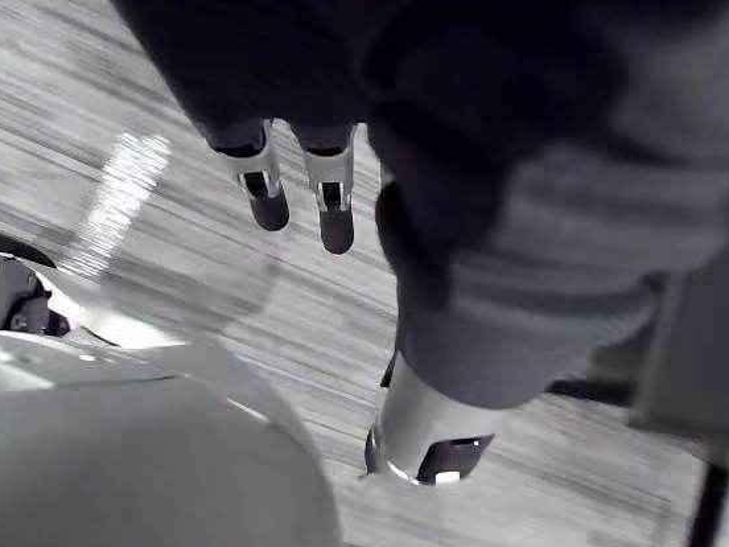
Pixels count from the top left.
Between the surface at [9, 389] and the surface at [542, 163], the distance is 16cm.
Between the surface at [411, 219] and the surface at [587, 428], the one lying at greater depth is the surface at [587, 428].
Of the surface at [542, 163] and the surface at [9, 389], the lower depth value goes to the surface at [542, 163].
Out of the surface at [552, 299] and the surface at [699, 416], the one further from the camera is the surface at [699, 416].
The surface at [462, 304] lies at roughly 7cm from the camera.
The distance of the surface at [411, 219] from the surface at [587, 428] is about 73cm.
